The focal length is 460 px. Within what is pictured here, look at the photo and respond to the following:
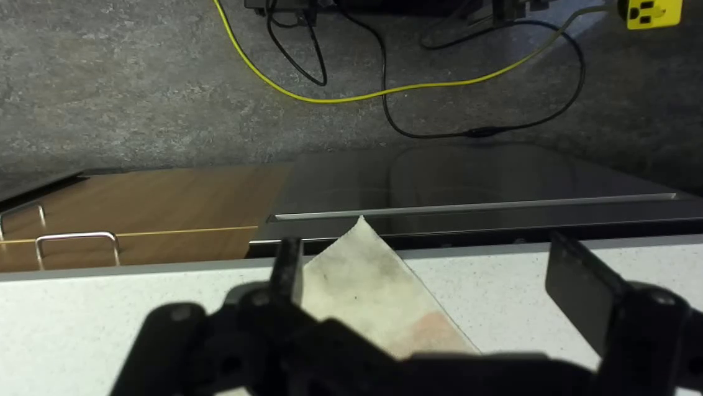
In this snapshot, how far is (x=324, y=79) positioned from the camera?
1299 mm

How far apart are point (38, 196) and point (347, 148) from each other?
784mm

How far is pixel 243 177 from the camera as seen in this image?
3.576ft

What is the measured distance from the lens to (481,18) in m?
1.25

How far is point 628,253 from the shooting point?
18.90 inches

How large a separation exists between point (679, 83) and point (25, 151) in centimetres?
193.9

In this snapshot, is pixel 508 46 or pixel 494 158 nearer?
pixel 494 158

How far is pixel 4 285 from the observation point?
473 millimetres

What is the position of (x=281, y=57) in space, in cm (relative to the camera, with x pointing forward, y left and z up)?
(128.6, 20.1, 40.0)

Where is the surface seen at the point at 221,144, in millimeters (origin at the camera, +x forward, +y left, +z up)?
(1352, 391, 161)

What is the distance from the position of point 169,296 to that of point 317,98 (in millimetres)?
926

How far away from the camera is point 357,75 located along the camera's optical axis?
50.96 inches

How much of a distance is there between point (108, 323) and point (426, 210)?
0.41 meters

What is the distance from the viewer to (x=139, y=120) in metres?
1.34

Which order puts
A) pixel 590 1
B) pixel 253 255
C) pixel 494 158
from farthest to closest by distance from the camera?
pixel 590 1 > pixel 494 158 > pixel 253 255

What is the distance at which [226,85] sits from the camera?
1.31 m
